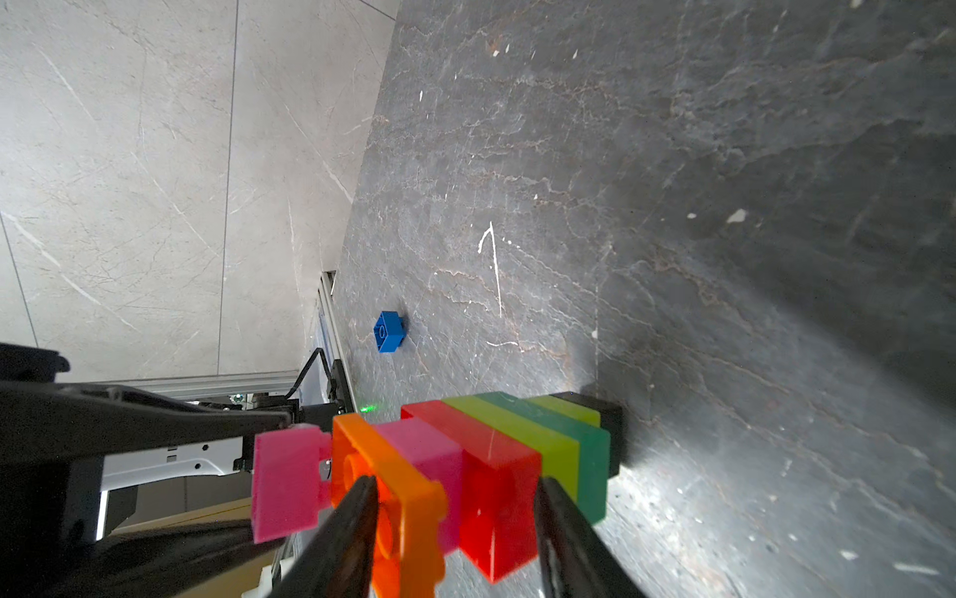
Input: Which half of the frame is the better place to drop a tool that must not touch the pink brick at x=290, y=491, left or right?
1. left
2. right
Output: 2
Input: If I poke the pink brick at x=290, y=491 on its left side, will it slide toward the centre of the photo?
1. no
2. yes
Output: 2
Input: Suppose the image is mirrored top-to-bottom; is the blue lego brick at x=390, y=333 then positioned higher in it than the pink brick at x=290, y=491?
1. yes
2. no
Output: 2
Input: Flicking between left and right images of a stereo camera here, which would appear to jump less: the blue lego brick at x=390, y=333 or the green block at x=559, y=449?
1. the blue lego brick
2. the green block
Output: 1
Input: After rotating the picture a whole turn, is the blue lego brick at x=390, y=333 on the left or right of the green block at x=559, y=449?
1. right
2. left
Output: 2
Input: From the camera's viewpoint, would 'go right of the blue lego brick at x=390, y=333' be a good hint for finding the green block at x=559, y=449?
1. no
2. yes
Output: 2
